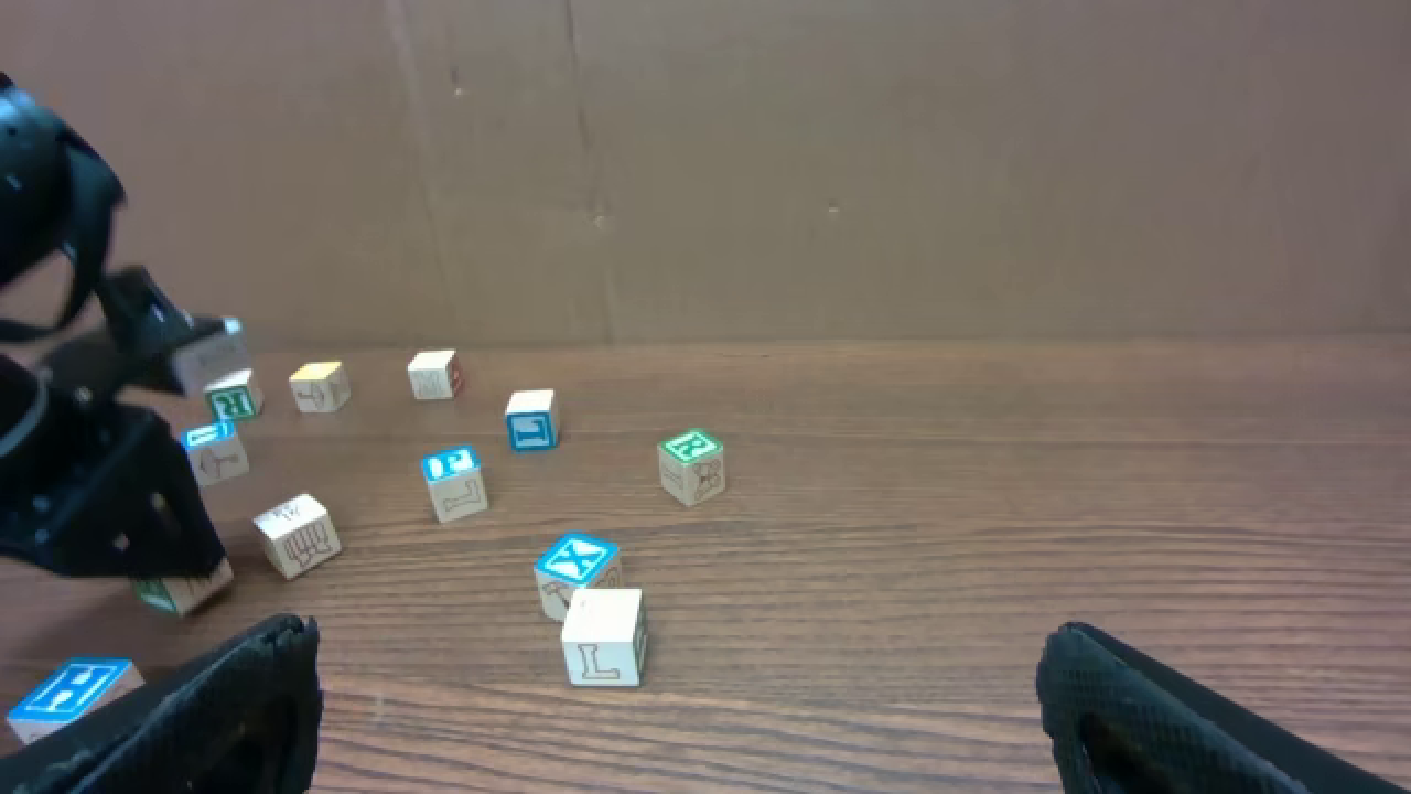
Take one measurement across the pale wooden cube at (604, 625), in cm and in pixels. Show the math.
Real span ≈ 3.9 cm
Endpoints: (604, 589), (604, 684)
Span in the image = 684 - 589 = 95 px
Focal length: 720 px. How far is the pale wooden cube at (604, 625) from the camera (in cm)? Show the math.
Distance from the camera = focal length × real span / span in the image = 720 × 3.9 / 95 = 29.6 cm
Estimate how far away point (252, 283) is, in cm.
67.7
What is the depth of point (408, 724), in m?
0.297
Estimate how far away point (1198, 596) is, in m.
0.329
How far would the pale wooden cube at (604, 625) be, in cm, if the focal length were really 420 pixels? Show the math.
Distance from the camera = focal length × real span / span in the image = 420 × 3.9 / 95 = 17.2 cm
